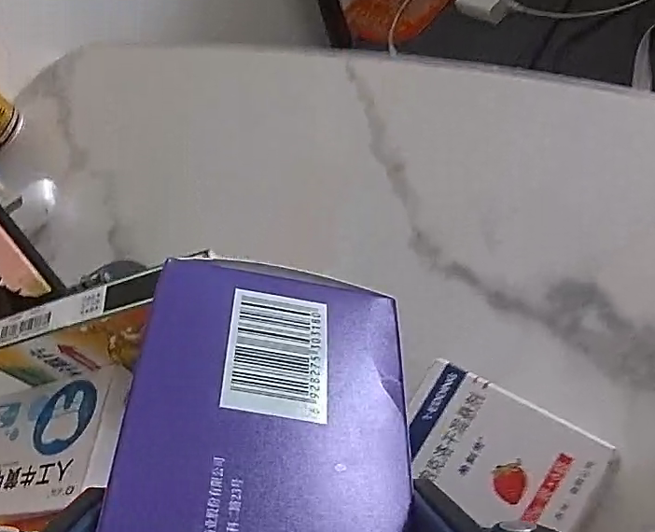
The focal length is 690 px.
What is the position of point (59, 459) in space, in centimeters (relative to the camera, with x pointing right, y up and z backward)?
(-12.5, -9.0, -30.2)

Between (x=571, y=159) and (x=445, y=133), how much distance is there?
0.076 metres

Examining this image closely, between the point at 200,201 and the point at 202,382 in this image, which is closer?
the point at 202,382

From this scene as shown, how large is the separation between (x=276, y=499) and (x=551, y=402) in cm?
19.8

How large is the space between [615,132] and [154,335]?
0.287 meters

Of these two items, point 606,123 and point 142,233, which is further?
point 142,233

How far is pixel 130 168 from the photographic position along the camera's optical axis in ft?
1.636

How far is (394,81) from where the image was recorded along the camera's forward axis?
428 millimetres

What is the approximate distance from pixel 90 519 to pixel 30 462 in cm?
23.8

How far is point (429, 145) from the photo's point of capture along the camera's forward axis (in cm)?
38.9

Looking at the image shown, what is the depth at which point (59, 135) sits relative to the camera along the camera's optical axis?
1.882 feet

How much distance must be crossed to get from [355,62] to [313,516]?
0.385 meters

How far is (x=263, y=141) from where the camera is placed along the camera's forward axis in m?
0.450

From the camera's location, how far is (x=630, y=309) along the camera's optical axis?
0.289 metres

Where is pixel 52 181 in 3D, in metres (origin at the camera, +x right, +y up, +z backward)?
(-0.208, 0.068, -0.504)

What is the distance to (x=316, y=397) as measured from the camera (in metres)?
0.134

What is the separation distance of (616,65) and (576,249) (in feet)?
1.757

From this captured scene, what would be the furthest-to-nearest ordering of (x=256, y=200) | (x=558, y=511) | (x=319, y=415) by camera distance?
(x=256, y=200) → (x=558, y=511) → (x=319, y=415)

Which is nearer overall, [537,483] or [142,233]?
[537,483]

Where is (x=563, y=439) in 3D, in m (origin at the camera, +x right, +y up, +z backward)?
(0.088, -0.062, -0.242)

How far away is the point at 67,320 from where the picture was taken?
0.998 feet

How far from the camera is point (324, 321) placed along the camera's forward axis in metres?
0.149

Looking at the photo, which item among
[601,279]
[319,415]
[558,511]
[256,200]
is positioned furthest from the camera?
[256,200]
